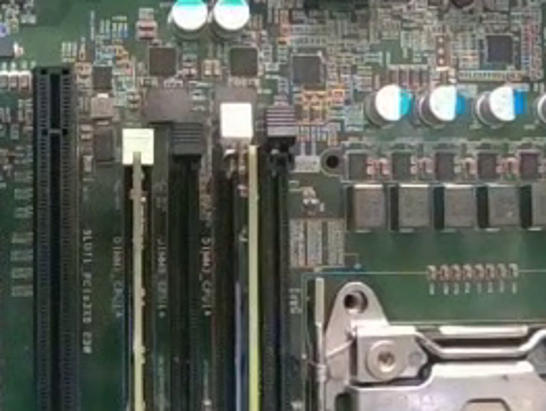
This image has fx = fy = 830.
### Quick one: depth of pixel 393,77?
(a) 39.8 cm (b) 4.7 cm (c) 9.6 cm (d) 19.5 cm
d

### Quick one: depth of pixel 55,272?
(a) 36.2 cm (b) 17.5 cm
b

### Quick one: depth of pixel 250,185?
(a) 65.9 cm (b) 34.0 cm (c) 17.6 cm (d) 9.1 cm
c

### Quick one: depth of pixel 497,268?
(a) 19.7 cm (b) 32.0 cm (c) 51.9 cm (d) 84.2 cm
a

